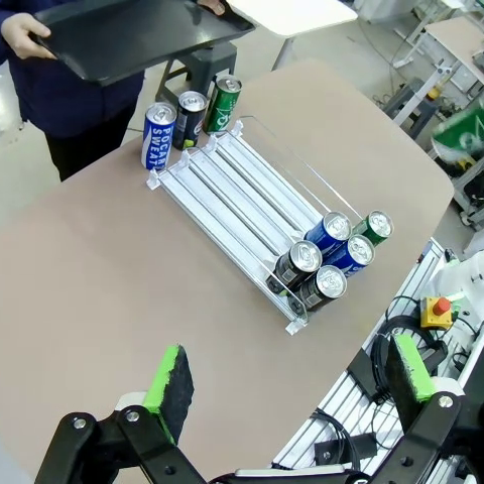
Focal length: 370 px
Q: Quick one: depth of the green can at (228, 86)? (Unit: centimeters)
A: The green can at (228, 86) appears at a camera distance of 63.4cm.
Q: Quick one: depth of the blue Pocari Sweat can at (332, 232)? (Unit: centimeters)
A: The blue Pocari Sweat can at (332, 232) appears at a camera distance of 55.7cm.
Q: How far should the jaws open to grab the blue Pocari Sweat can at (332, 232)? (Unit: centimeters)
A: A grasp on the blue Pocari Sweat can at (332, 232) requires a jaw opening of about 4.7cm.
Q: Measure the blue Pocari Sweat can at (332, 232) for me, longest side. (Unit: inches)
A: Physically, the blue Pocari Sweat can at (332, 232) is about 2.6in in length.
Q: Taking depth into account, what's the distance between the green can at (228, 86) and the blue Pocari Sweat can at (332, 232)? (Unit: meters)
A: In the real scene, the green can at (228, 86) and the blue Pocari Sweat can at (332, 232) are separated by 0.334m, point to point.
